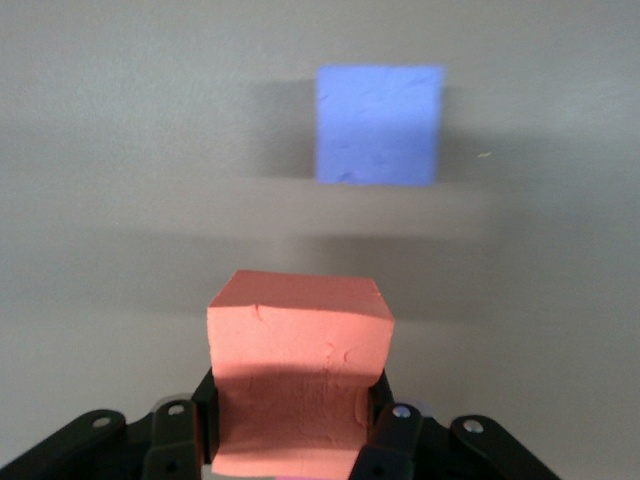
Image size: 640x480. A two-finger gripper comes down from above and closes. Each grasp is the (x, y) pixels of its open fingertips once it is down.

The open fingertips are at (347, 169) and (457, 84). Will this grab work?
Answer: No

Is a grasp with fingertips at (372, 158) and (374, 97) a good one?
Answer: No

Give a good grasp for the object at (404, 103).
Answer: [[302, 127], [440, 128]]

